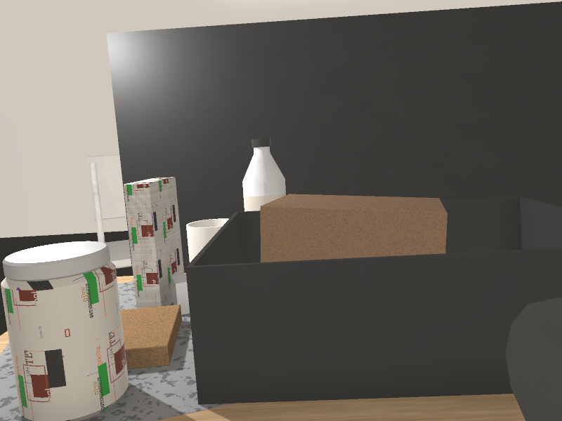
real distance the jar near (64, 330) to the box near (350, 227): 10.5 in.
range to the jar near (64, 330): 14.9 in.
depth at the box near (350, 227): 18.6 in.
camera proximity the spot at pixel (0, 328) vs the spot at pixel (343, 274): The spot at pixel (343, 274).
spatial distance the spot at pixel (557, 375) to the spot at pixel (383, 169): 33.7 in.
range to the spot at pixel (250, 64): 40.9 in.
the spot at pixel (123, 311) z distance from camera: 23.4 in.
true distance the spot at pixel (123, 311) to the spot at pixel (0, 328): 91.2 in.
